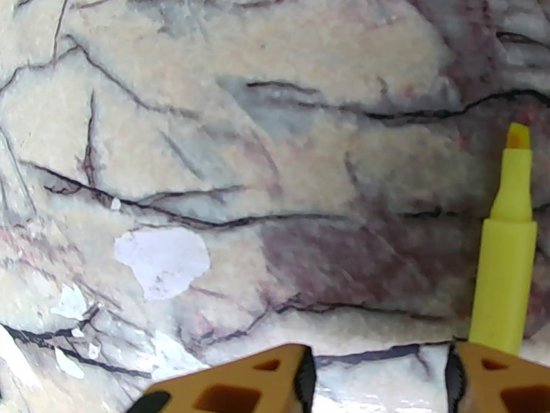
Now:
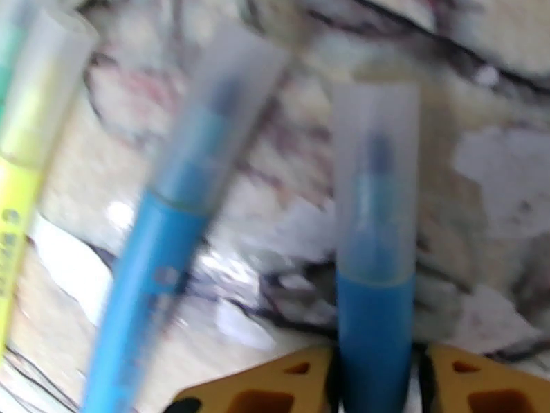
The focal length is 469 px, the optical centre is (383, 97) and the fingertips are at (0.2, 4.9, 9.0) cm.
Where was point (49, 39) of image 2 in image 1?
out of view
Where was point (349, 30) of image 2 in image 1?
[59, 193]
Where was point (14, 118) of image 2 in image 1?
out of view
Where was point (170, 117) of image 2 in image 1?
[12, 249]
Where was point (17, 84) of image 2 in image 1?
out of view
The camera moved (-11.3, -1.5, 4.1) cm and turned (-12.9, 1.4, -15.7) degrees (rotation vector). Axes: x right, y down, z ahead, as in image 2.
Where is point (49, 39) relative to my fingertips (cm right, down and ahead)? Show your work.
Match in image 1: out of view, so can't triangulate
Depth ≈ 7.6 cm
Right of the camera ≈ -6.9 cm
Down from the camera ≈ -1.2 cm
Offset = (right, down, depth) - fingertips = (-6.9, -1.2, 7.6) - (0.2, 4.9, 9.0) = (-7.1, -6.1, -1.4) cm
If I closed now, would that point be between the fingertips? no
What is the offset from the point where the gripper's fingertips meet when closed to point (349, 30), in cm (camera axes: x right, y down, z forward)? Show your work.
Match in image 1: (59, 193)
Lens distortion: too large to triangulate
Depth ≈ 8.8 cm
Right of the camera = (x - centre x) * depth / focal length = (349 - 383) * 8.8 / 469 = -0.6 cm
Down from the camera = (y - centre y) * depth / focal length = (30 - 97) * 8.8 / 469 = -1.3 cm
Offset = (right, down, depth) - fingertips = (-0.6, -1.3, 8.8) - (0.2, 4.9, 9.0) = (-0.8, -6.2, -0.2) cm
If I closed now, would that point be between the fingertips? no
